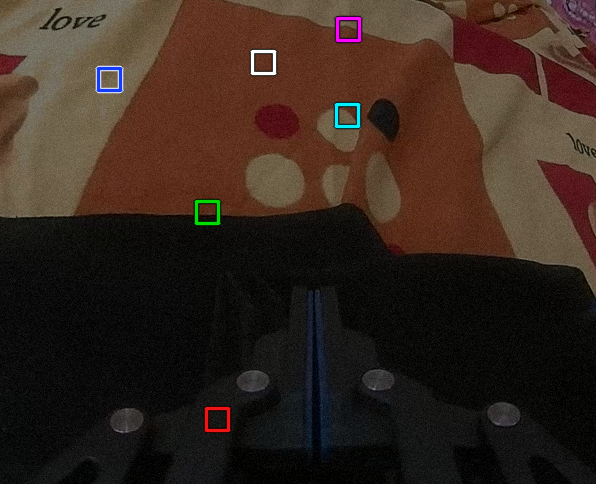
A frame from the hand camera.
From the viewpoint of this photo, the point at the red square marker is 6.7cm away.
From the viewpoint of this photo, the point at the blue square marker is 20.9cm away.
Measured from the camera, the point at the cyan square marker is 24.3cm away.
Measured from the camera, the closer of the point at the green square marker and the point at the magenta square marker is the point at the green square marker.
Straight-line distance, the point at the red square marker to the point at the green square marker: 11.6cm.
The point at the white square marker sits 25.1cm from the camera.
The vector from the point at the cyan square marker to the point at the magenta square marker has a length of 10.0cm.
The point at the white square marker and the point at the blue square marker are 10.2cm apart.
